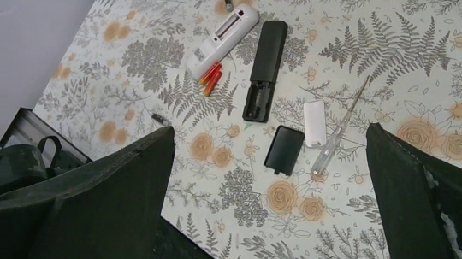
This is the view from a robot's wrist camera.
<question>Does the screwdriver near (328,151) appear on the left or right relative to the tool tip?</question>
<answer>Right.</answer>
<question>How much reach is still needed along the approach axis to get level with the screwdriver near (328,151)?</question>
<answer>Roughly 11.8 centimeters.</answer>
